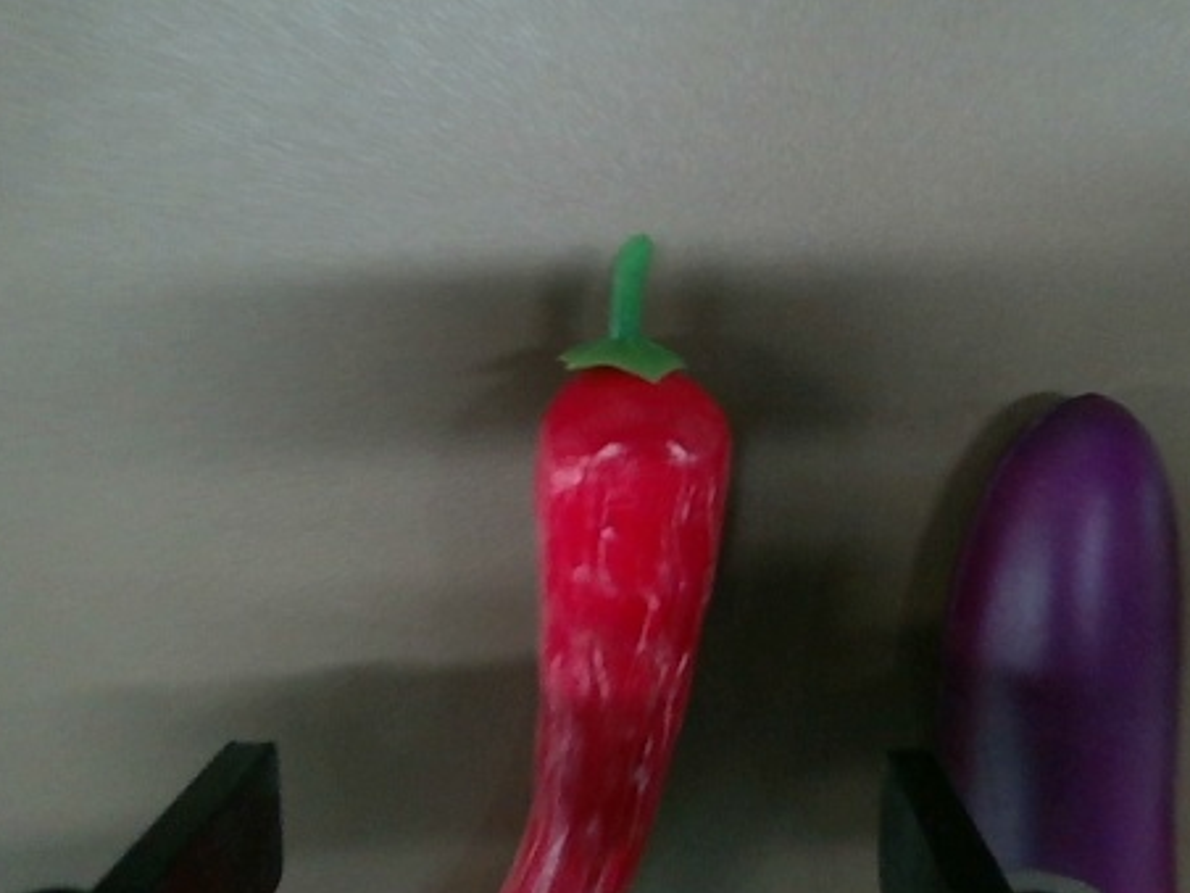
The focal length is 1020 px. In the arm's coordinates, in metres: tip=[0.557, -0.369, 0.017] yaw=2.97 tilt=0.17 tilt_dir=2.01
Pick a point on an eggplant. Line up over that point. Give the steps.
Eggplant: at (1064, 620)
Going straight down, the gripper lands at: (583, 768)
Offset right in the picture ≈ 0.080 m
Offset up in the picture ≈ 0.021 m
Picture right, in the arm's axes = (cos(yaw), sin(yaw)) = (cos(2.97), sin(2.97)) = (-0.985, 0.171)
Picture up, in the arm's axes = (-sin(yaw), cos(yaw)) = (-0.171, -0.985)
Move = offset right × picture right + offset up × picture up = 0.080 × (-0.985, 0.171) + 0.021 × (-0.171, -0.985) = (-0.082, -0.007) m
New position = tip + move = (0.557, -0.369) + (-0.082, -0.007) = (0.475, -0.376) m
Distance to move = √((-0.082)² + (-0.007)²) = 0.082 m
Already lined up (within 0.02 m)? 0.082 ≥ 0.02, so no
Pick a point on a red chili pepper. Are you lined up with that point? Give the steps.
Red chili pepper: at (635, 449)
Going straight down, the gripper lands at: (583, 768)
Offset right in the picture ≈ 0.010 m
Offset up in the picture ≈ 0.053 m
Picture right, in the arm's axes = (cos(yaw), sin(yaw)) = (cos(2.97), sin(2.97)) = (-0.985, 0.171)
Picture up, in the arm's axes = (-sin(yaw), cos(yaw)) = (-0.171, -0.985)
Move = offset right × picture right + offset up × picture up = 0.010 × (-0.985, 0.171) + 0.053 × (-0.171, -0.985) = (-0.019, -0.050) m
New position = tip + move = (0.557, -0.369) + (-0.019, -0.050) = (0.538, -0.419) m
Distance to move = √((-0.019)² + (-0.050)²) = 0.053 m
Lined up (within 0.02 m)? 0.053 ≥ 0.02, so no
